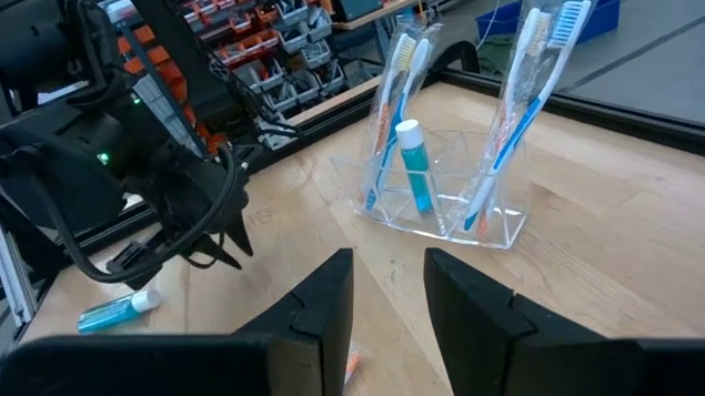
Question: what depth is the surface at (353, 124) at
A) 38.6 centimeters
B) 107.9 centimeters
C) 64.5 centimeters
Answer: C

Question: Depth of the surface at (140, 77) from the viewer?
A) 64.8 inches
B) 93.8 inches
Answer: B

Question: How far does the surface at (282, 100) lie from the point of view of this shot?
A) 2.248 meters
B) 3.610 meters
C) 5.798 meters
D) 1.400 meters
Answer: A

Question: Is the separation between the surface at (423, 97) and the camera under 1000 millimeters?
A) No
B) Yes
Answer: B

